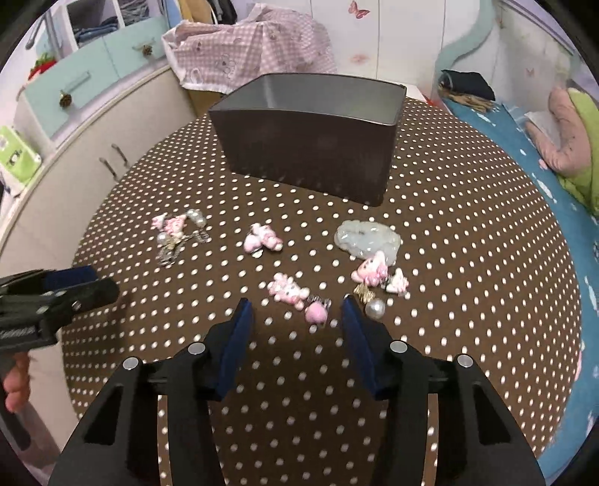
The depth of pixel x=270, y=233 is 15.3 cm.
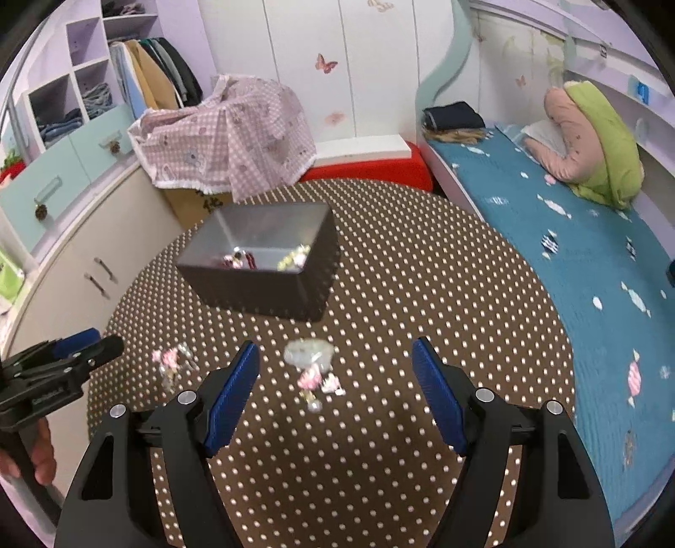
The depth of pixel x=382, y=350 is 21.2 cm.
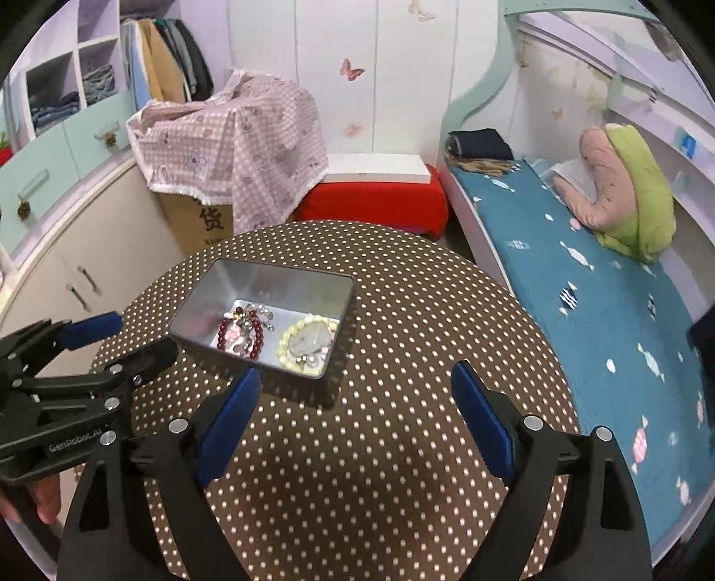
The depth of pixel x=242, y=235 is 39.3 cm.
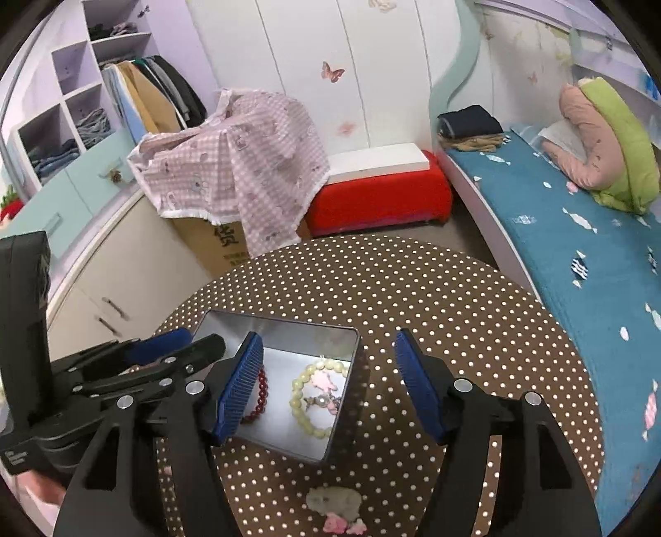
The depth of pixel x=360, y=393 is 18.1 cm.
